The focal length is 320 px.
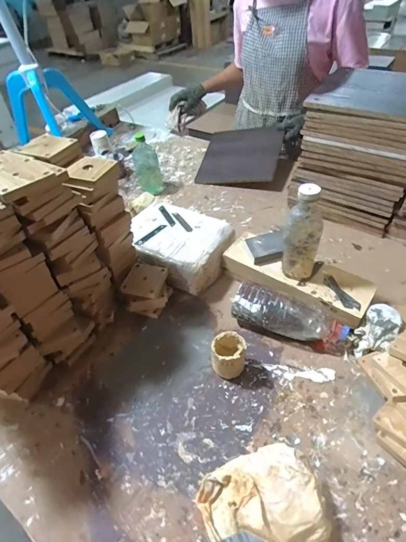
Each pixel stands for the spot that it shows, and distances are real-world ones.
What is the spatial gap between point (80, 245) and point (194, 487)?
0.45m

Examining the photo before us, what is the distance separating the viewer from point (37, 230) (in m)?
0.52

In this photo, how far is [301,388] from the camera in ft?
2.05

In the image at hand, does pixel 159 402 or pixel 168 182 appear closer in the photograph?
pixel 159 402

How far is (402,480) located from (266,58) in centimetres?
119.0

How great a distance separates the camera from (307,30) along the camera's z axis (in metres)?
1.01

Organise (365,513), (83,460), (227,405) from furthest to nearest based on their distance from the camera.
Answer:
1. (227,405)
2. (83,460)
3. (365,513)

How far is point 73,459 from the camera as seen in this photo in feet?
1.76

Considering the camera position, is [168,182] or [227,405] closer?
[227,405]

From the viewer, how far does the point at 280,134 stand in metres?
1.11

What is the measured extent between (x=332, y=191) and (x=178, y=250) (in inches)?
18.02

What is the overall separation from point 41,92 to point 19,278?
89.2 centimetres

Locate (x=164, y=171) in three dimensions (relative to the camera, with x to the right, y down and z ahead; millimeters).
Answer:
(-142, -367, 1198)

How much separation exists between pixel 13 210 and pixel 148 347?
0.37 metres

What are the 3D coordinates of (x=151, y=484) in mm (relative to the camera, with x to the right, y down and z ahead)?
(-81, 334, 508)

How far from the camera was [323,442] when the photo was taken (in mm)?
554

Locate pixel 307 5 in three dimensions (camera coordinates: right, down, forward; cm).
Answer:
(32.2, -81.5, 99.3)

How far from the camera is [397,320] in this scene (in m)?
0.63

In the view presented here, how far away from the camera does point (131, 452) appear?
0.55 metres

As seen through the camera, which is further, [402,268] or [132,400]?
[402,268]

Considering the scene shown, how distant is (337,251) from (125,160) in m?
0.84

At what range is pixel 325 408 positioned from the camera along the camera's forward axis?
59.5 cm

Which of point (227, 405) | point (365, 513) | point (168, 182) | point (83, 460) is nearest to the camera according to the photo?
point (365, 513)
